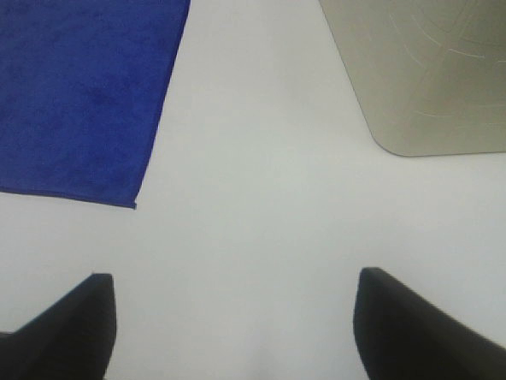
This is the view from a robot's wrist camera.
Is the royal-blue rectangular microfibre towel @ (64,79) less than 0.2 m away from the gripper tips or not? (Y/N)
N

